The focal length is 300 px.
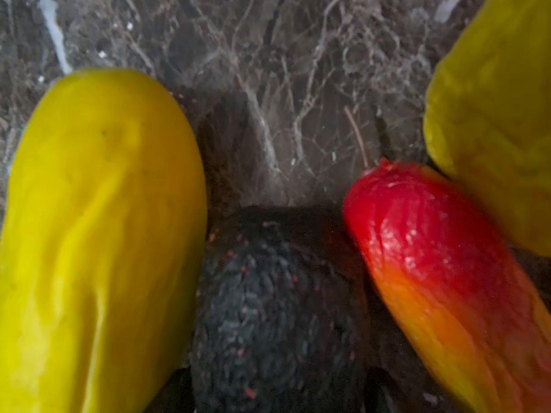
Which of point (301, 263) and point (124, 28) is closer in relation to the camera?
point (301, 263)

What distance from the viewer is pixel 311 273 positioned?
0.234 ft

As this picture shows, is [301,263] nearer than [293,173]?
Yes

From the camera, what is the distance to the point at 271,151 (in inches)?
4.17

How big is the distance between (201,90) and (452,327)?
10.2 cm

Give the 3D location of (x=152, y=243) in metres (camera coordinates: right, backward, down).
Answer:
(-0.031, -0.076, 0.009)

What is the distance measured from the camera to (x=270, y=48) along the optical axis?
104 millimetres

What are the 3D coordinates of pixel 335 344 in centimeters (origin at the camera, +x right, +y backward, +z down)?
(1.4, -7.0, 3.0)

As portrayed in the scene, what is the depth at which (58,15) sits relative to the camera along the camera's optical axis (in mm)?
112

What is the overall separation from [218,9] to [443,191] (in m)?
0.092

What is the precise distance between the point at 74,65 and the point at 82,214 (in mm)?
72

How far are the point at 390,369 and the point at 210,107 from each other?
108mm

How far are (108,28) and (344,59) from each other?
85 mm

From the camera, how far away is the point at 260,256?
0.238ft

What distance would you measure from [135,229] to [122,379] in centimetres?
3.4

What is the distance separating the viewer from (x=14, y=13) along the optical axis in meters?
0.114

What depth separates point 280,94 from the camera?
0.343 ft

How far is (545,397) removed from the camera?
6.8 cm

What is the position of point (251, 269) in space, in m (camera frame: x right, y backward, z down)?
(-0.006, -0.072, 0.014)

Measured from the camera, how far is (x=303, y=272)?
7.1 centimetres

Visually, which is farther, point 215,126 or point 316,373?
point 215,126
